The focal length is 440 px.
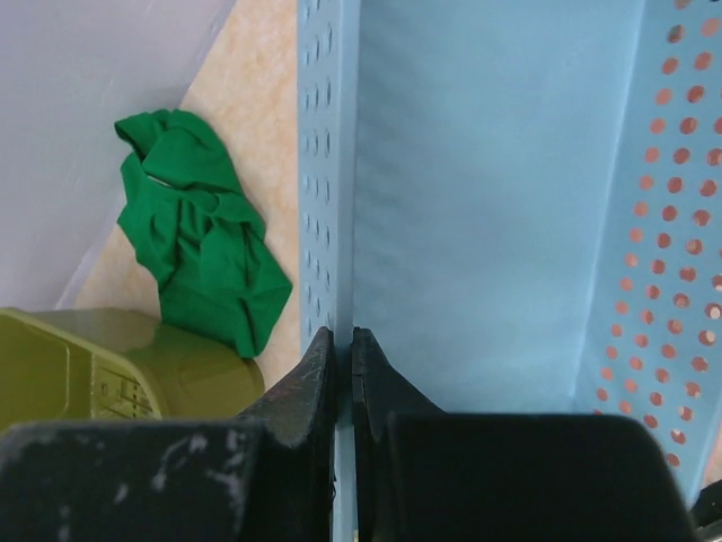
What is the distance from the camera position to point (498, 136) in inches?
8.19

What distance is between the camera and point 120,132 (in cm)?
54.3

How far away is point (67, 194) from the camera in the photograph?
2.067ft

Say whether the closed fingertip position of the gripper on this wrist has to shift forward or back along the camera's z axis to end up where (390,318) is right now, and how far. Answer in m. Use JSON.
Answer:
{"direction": "forward", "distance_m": 0.063}

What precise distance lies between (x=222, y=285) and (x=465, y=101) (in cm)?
40.7

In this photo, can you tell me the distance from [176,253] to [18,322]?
0.26 metres

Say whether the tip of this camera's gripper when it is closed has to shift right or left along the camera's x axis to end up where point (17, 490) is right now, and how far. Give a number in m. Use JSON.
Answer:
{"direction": "left", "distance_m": 0.020}

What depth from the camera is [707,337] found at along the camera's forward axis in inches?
8.35

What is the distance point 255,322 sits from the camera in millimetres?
563

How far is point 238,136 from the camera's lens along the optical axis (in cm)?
56.5

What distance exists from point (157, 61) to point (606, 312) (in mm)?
585

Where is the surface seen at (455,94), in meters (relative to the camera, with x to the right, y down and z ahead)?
(0.042, -0.080, 0.195)

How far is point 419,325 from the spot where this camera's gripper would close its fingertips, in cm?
7.7

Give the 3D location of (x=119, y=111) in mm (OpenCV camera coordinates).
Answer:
(-320, -216, 580)

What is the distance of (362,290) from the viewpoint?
0.665 feet

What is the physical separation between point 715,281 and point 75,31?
614 mm

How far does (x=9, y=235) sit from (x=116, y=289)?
15.9 cm

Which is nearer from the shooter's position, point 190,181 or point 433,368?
point 433,368

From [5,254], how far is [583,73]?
76.7 cm

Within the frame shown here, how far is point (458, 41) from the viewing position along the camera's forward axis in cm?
19.0

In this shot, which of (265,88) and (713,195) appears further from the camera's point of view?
(265,88)

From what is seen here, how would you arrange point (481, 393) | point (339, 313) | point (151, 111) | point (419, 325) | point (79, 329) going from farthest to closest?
point (151, 111) → point (79, 329) → point (481, 393) → point (419, 325) → point (339, 313)

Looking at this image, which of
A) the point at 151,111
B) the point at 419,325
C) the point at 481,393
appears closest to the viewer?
the point at 419,325

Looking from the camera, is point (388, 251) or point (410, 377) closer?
point (388, 251)

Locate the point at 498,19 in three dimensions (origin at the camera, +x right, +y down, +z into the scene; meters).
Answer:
(0.061, -0.113, 0.194)

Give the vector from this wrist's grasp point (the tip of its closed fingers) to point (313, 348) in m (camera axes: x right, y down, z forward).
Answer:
(-0.009, 0.000, -0.030)

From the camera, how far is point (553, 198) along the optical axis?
23.0 centimetres
